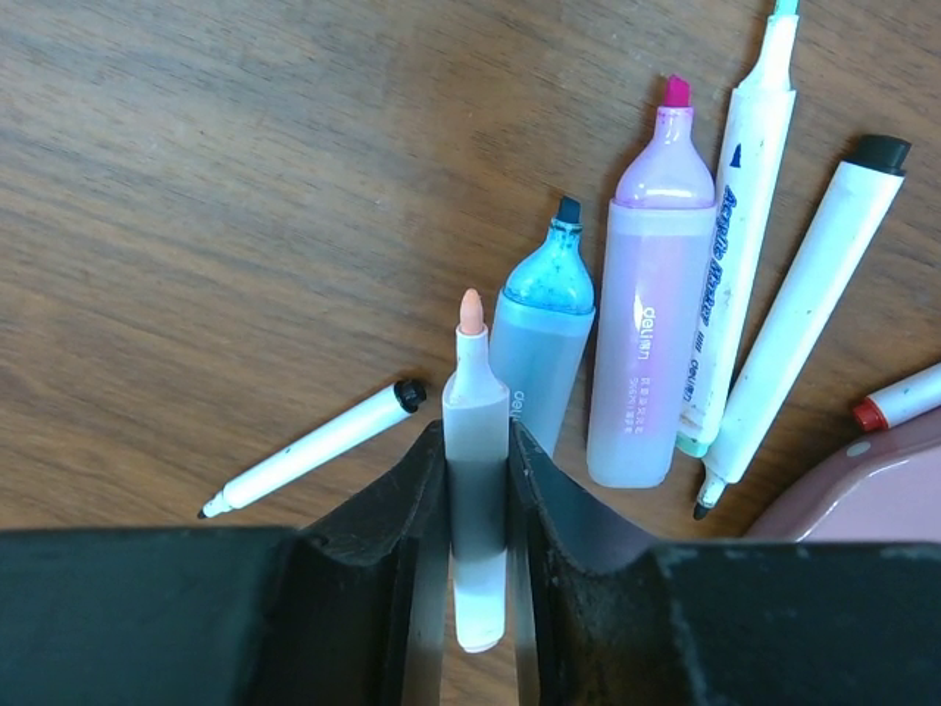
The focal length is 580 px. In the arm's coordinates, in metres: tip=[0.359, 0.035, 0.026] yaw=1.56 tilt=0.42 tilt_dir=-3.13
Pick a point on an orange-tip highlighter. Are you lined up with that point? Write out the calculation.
Orange-tip highlighter: pixel (474, 375)
Where the gripper would land: (476, 431)
Offset right in the image ≈ 0.000 m
Offset up in the image ≈ 0.026 m
Image right, in the arm's axes = (cos(yaw), sin(yaw)) = (cos(1.56), sin(1.56)) = (0.011, 1.000)
Image up, in the arm's axes = (-sin(yaw), cos(yaw)) = (-1.000, 0.011)
Move = offset right × image right + offset up × image up = 0.000 × (0.011, 1.000) + 0.026 × (-1.000, 0.011) = (-0.026, 0.000) m
Target = tip + move = (0.359, 0.035) + (-0.026, 0.000) = (0.333, 0.035) m
Length of the move = √((-0.026)² + 0.000²) = 0.026 m
Lined up (within 0.02 m)? 0.026 ≥ 0.02, so no
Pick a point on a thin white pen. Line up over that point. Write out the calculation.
Thin white pen: pixel (309, 453)
Where the gripper would land: (476, 431)
Offset right in the image ≈ -0.049 m
Offset up in the image ≈ -0.017 m
Image right, in the arm's axes = (cos(yaw), sin(yaw)) = (cos(1.56), sin(1.56)) = (0.011, 1.000)
Image up, in the arm's axes = (-sin(yaw), cos(yaw)) = (-1.000, 0.011)
Move = offset right × image right + offset up × image up = -0.049 × (0.011, 1.000) + (-0.017) × (-1.000, 0.011) = (0.016, -0.049) m
Target = tip + move = (0.359, 0.035) + (0.016, -0.049) = (0.375, -0.014) m
Length of the move = √(0.016² + (-0.049)²) = 0.052 m
Lined up before moving (within 0.02 m)? 0.052 ≥ 0.02, so no
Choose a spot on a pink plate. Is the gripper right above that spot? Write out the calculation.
Pink plate: pixel (868, 486)
Where the gripper would land: (476, 431)
Offset right in the image ≈ 0.102 m
Offset up in the image ≈ -0.012 m
Image right, in the arm's axes = (cos(yaw), sin(yaw)) = (cos(1.56), sin(1.56)) = (0.011, 1.000)
Image up, in the arm's axes = (-sin(yaw), cos(yaw)) = (-1.000, 0.011)
Move = offset right × image right + offset up × image up = 0.102 × (0.011, 1.000) + (-0.012) × (-1.000, 0.011) = (0.013, 0.102) m
Target = tip + move = (0.359, 0.035) + (0.013, 0.102) = (0.372, 0.137) m
Length of the move = √(0.013² + 0.102²) = 0.103 m
Lined up (within 0.02 m)? 0.103 ≥ 0.02, so no
